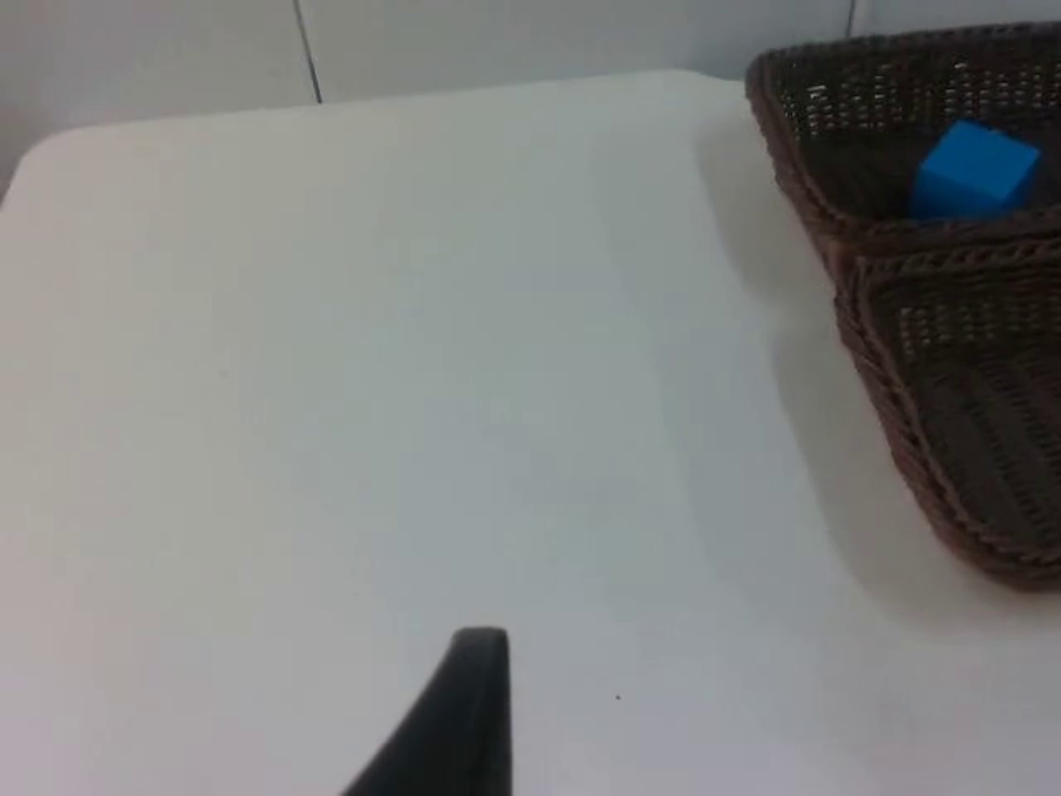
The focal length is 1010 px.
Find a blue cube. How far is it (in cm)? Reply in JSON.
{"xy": [978, 173], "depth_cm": 55.2}
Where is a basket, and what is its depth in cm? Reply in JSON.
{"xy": [952, 332], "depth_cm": 53.1}
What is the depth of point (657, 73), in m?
0.765
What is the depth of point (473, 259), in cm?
63.0
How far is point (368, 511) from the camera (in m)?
0.503
